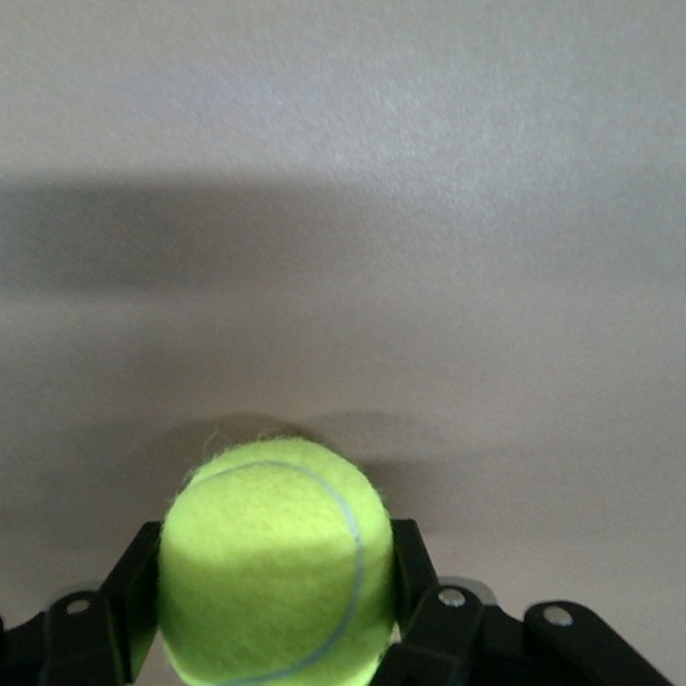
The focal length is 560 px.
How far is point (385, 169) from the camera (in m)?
0.151
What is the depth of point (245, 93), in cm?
14.4
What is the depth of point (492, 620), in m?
0.107
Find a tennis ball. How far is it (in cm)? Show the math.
Location: (276, 553)
Endpoints: (160, 562), (392, 562)
Apparent size = 392 - 160 = 232 px
Real size ≈ 5.5 cm
Distance from the camera = focal length * real size / apparent size = 560 * 5.5 / 232 = 13.3 cm
